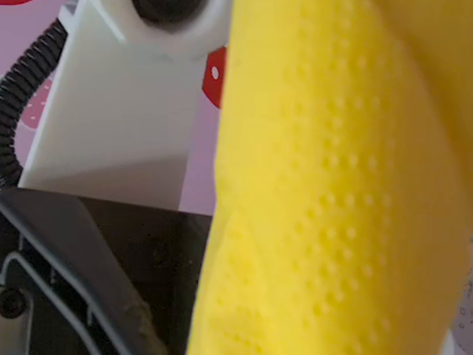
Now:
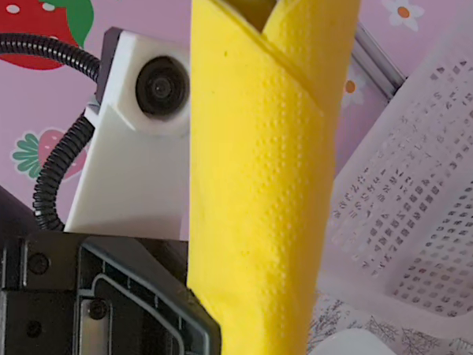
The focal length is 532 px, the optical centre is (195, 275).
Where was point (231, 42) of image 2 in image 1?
moved
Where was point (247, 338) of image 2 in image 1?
moved
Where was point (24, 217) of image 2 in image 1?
out of view
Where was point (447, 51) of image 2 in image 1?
out of view
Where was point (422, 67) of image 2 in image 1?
out of view
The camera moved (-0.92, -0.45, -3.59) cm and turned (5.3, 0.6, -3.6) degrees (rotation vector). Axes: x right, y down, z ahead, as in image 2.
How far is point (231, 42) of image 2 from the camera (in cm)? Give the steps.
Match in image 1: it moved, so can't triangulate
Depth by eye ≈ 11.7 cm
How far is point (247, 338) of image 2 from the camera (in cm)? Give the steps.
Match in image 1: it moved, so can't triangulate
Depth by eye ≈ 12.4 cm
